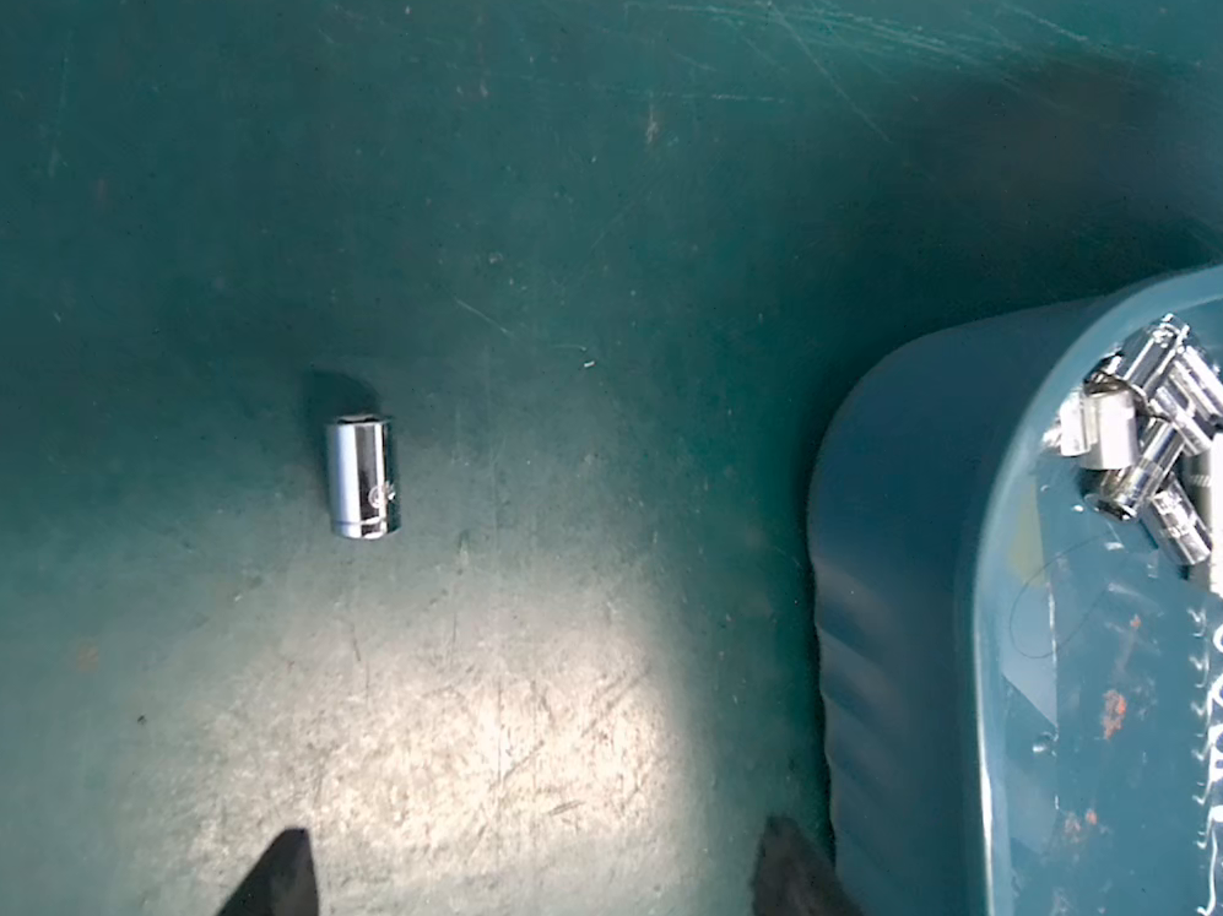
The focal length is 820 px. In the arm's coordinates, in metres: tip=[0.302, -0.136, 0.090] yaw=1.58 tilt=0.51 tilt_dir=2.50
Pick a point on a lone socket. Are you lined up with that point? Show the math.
Lone socket: pixel (362, 476)
Spot straight below the gripper: (421, 577)
Gap right in the picture ≈ -0.013 m
Gap up in the picture ≈ 0.022 m
Picture right, in the arm's axes = (cos(yaw), sin(yaw)) = (cos(1.58), sin(1.58)) = (-0.009, 1.000)
Picture up, in the arm's axes = (-sin(yaw), cos(yaw)) = (-1.000, -0.009)
Move = gap right × picture right + gap up × picture up = -0.013 × (-0.009, 1.000) + 0.022 × (-1.000, -0.009) = (-0.022, -0.013) m
New position = tip + move = (0.302, -0.136) + (-0.022, -0.013) = (0.280, -0.149) m
Length of the move = √((-0.022)² + (-0.013)²) = 0.026 m
Lined up (within 0.02 m)? 0.026 ≥ 0.02, so no
